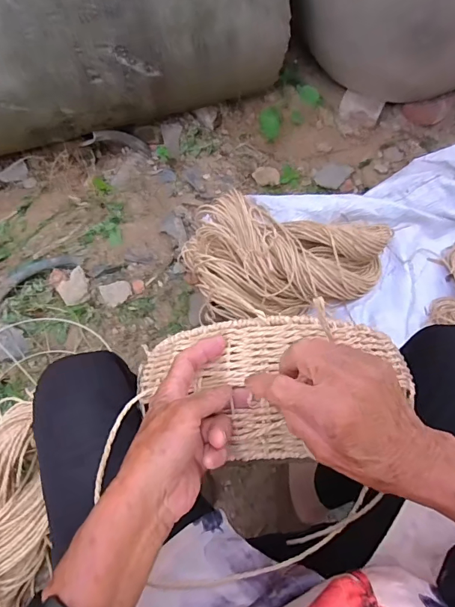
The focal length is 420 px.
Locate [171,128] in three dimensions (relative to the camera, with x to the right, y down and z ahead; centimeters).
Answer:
(-16.9, -52.8, 128.2)

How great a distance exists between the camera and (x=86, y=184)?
1160 mm

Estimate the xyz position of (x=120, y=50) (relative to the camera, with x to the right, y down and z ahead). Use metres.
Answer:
(-0.238, -0.563, 0.948)

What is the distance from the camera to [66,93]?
959 mm

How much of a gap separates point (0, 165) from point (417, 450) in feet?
4.163

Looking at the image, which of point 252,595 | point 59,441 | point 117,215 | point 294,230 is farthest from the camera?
point 117,215

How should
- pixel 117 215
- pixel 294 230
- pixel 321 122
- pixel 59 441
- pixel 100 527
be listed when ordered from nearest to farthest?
pixel 100 527
pixel 59 441
pixel 294 230
pixel 117 215
pixel 321 122

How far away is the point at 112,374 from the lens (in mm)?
482

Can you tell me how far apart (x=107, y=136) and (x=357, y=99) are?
2.455 feet

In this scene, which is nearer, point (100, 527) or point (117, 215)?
point (100, 527)

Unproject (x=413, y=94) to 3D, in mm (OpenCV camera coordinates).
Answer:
(541, -607, 1231)

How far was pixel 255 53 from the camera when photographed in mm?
1026

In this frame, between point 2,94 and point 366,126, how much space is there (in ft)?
3.255

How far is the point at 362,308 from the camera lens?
1.013 meters

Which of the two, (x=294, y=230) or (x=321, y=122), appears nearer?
(x=294, y=230)

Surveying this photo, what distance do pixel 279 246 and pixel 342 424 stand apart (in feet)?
2.213

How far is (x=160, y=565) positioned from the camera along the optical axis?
13.83 inches

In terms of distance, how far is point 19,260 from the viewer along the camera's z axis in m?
1.038

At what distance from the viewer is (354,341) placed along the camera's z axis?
397 mm

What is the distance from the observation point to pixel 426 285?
107.2 centimetres

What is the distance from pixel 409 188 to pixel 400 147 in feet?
0.890

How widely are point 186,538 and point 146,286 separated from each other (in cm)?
69.5

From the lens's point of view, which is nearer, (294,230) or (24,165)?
(294,230)
